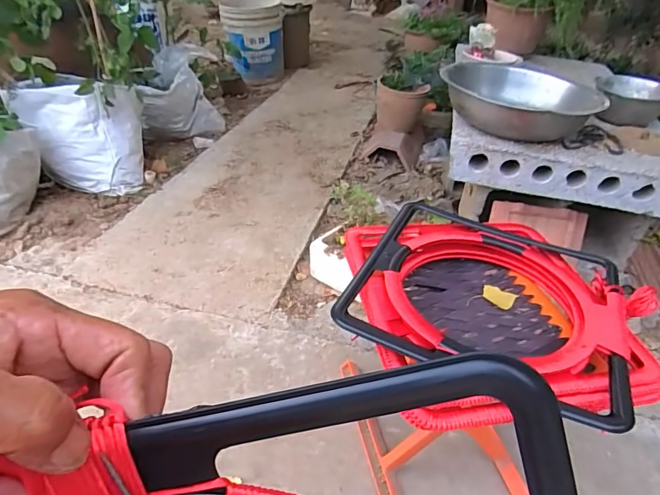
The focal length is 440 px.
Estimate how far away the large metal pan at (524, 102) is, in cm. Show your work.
Endpoints: (440, 73), (609, 106)
Physical span ~ 35.2 cm
Apparent span = sqrt((609 - 440)**2 + (106 - 73)**2) = 172 px
Depth = focal length * physical span / apparent span = 440 * 35.2 / 172 = 90.0 cm
